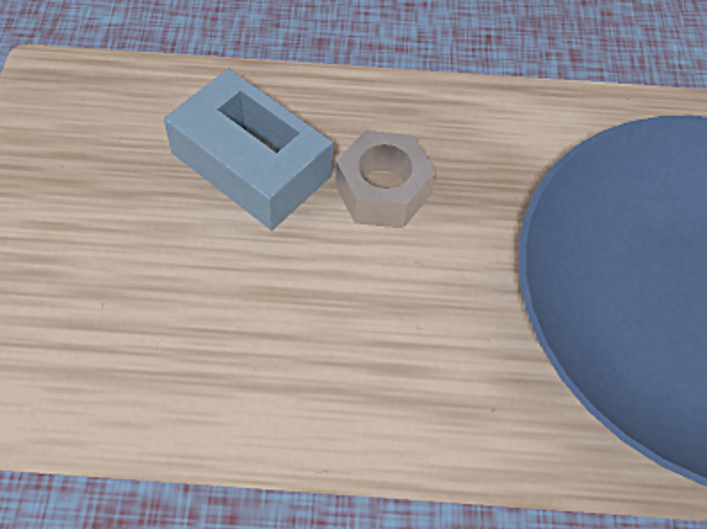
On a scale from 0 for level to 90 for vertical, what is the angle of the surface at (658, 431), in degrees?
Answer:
37 deg.
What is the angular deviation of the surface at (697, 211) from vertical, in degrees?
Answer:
66 deg.
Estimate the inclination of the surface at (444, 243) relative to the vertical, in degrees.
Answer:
90 deg.
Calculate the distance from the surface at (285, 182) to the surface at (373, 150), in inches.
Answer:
2 inches.
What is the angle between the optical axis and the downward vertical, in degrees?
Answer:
30 deg.
